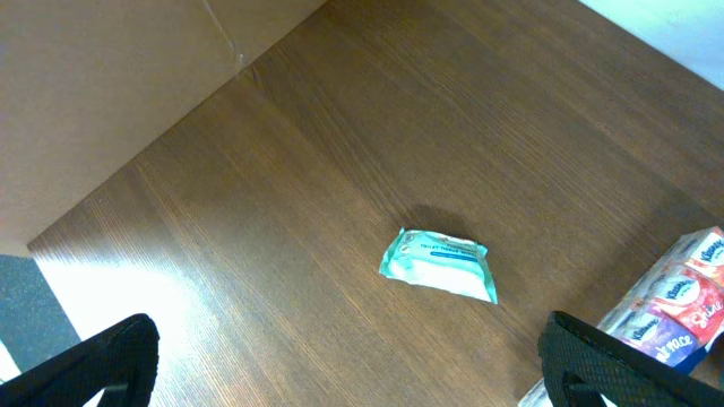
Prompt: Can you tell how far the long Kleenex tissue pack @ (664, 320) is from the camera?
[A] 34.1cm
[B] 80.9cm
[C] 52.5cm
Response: [A]

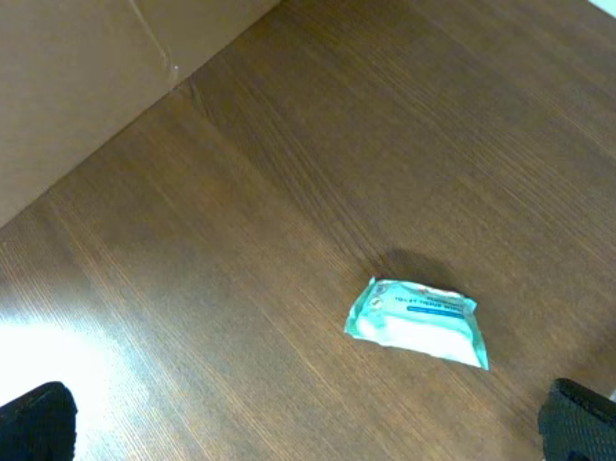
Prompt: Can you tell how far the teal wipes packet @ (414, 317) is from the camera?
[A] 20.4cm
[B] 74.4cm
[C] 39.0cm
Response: [C]

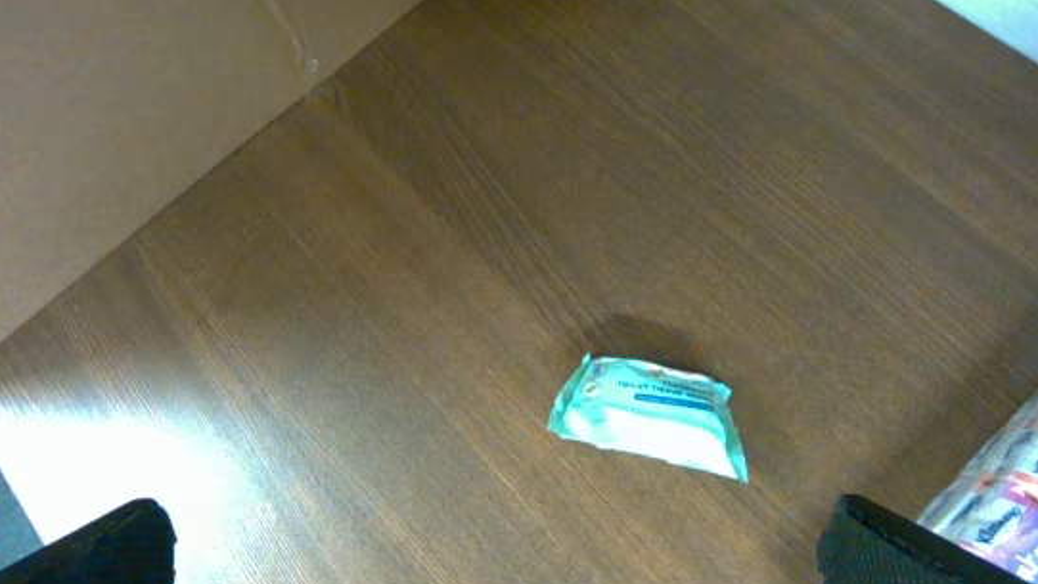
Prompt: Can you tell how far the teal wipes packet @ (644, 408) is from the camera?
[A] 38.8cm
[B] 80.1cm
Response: [A]

